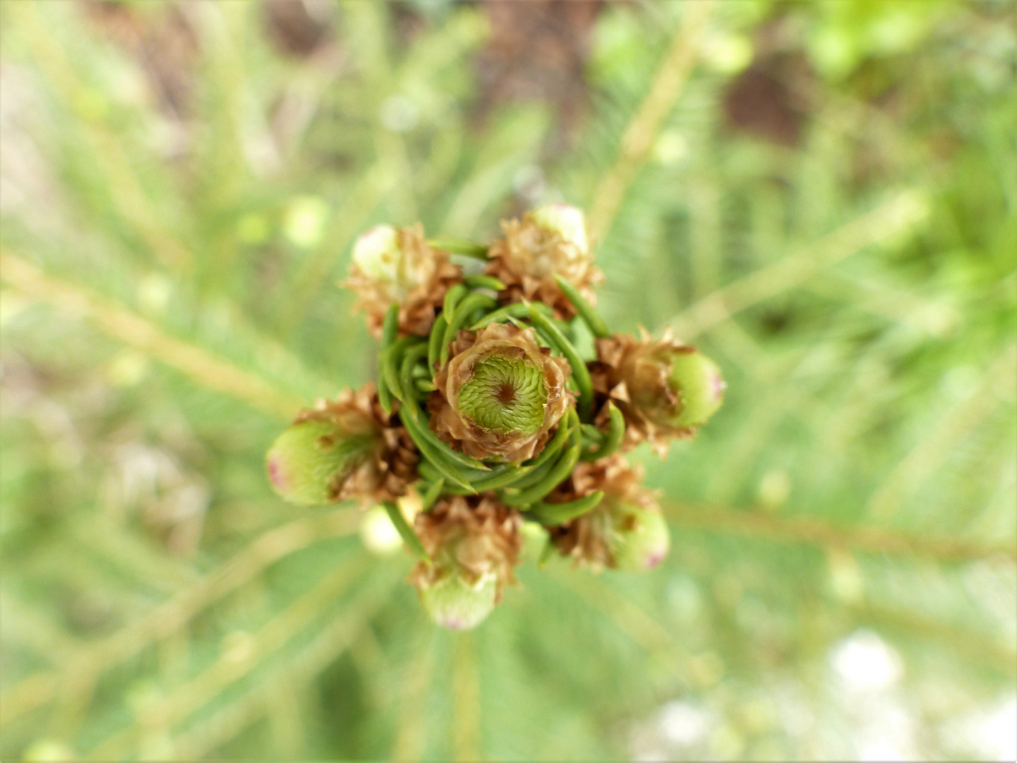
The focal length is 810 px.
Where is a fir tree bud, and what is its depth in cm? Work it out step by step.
Pixel: (343, 453)
Opposite edges: (265, 466), (412, 441)
Size in pixels = sqrt((412 - 265)^2 + (466 - 441)^2) = 149 px
Physical size: about 1.2 cm
Depth = focal length * physical size / size in pixels = 810 * 1.2 / 149 = 6.5 cm
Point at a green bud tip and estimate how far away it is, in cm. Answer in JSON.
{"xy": [313, 462], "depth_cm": 6.4}
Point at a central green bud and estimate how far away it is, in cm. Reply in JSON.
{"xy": [504, 395], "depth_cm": 5.4}
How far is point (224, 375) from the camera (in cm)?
9.4
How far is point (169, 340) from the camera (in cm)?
9.0
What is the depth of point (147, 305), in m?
0.087
